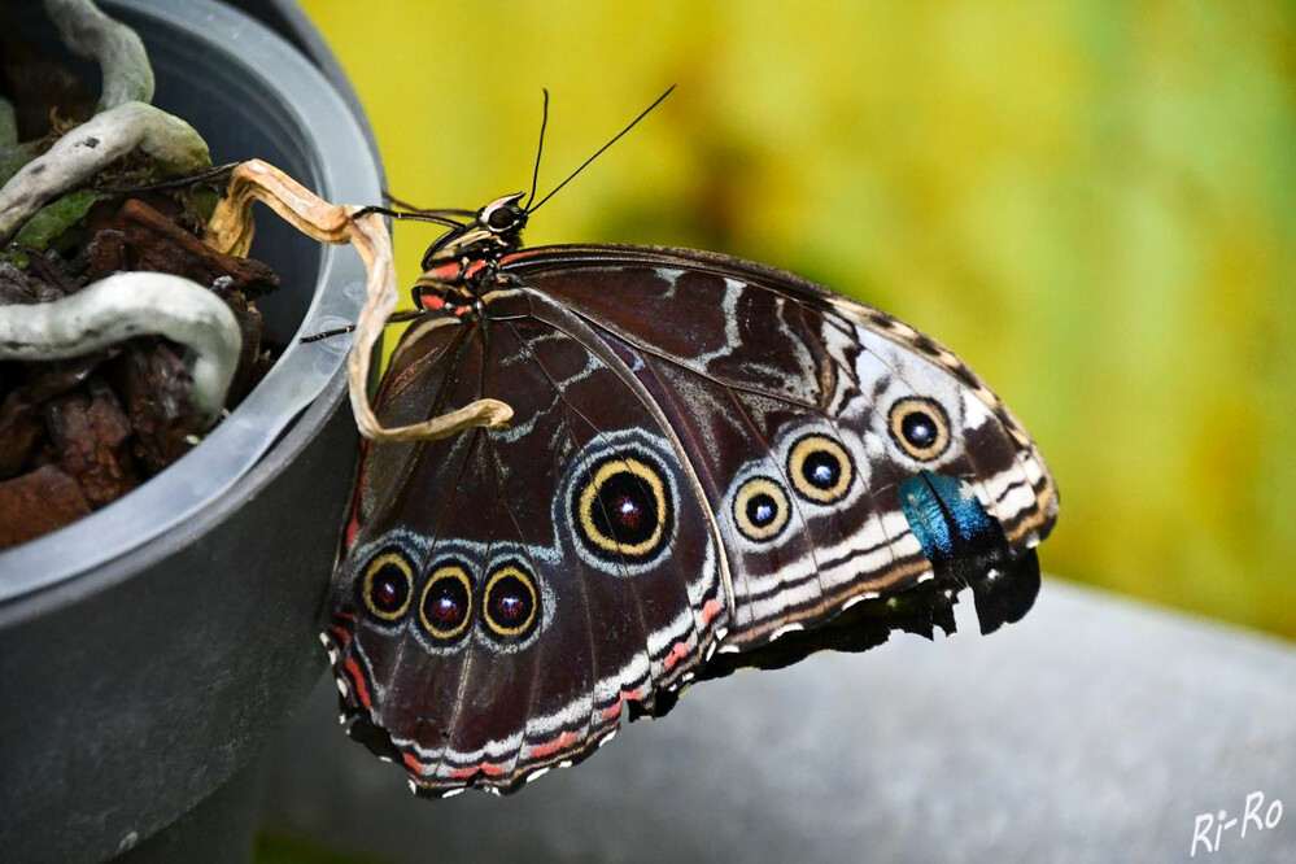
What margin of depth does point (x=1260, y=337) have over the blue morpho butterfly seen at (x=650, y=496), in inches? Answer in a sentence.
It's 4.6 inches farther away.
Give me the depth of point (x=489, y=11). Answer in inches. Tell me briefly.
Maybe 14.6 inches.
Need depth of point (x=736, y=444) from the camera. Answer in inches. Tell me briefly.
9.8 inches, roughly.
